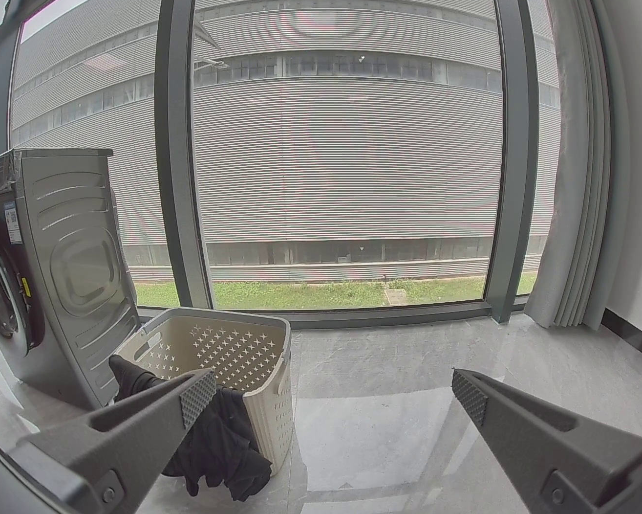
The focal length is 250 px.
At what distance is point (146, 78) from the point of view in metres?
0.848

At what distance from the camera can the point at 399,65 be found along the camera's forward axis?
0.862 m

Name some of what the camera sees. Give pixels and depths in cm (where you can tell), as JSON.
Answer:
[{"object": "dark grey washing machine", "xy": [49, 261]}, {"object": "grey curtain", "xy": [576, 161]}, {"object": "black garment", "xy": [214, 445], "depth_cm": 37.8}, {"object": "beige perforated laundry basket", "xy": [220, 348], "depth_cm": 68.1}]

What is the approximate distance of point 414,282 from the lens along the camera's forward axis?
47.20 inches

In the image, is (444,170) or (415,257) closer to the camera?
(444,170)

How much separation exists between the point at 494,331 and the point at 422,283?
430mm

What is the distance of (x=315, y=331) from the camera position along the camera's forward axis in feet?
3.808

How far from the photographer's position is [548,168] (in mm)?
943

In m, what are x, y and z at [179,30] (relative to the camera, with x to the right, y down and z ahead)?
(-0.579, -0.904, 0.713)

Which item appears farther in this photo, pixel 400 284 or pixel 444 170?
pixel 400 284

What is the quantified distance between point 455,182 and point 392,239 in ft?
1.291

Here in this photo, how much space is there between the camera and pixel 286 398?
56.3 centimetres

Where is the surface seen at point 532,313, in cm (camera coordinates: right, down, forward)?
(105.4, 29.7, 102.7)

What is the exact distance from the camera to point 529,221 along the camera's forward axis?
92.3cm

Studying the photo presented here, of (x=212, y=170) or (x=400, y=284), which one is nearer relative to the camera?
(x=212, y=170)

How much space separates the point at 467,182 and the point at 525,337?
2.578ft

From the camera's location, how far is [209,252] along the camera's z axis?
113.2cm

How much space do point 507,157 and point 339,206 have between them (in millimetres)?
832
